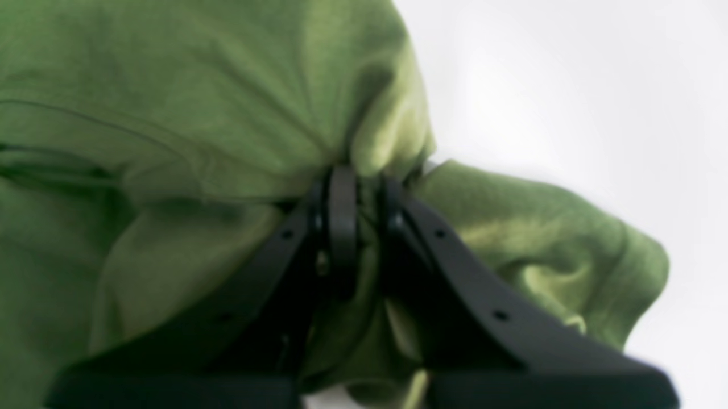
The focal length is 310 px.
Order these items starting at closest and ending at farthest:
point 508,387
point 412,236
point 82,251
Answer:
point 508,387
point 412,236
point 82,251

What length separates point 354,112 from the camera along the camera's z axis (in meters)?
0.113

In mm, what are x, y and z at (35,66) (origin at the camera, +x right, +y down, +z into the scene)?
(-121, -51, 113)

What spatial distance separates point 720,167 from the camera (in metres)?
0.148

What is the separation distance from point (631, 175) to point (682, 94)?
0.046 metres

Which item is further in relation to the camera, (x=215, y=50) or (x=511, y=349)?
(x=215, y=50)

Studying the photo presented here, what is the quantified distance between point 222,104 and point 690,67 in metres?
0.213

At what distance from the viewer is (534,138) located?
15.0 cm

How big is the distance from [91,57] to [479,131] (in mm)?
161

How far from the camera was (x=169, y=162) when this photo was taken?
4.44 inches

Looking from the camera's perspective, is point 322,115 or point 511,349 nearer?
point 511,349

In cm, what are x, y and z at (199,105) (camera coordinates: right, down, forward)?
(-6.0, -3.6, 11.3)

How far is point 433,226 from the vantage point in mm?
84

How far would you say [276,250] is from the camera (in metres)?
0.077

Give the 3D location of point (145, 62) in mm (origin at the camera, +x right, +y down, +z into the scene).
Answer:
(-80, -52, 113)

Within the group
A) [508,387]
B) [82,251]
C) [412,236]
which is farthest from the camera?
[82,251]

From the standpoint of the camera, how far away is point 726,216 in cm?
14.9

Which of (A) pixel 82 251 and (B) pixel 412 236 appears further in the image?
(A) pixel 82 251

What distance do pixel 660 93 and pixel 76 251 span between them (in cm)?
26.3

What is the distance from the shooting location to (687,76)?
0.482 ft

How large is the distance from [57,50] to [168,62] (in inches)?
1.64

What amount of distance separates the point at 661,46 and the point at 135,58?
231 mm

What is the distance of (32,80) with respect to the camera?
4.43 inches
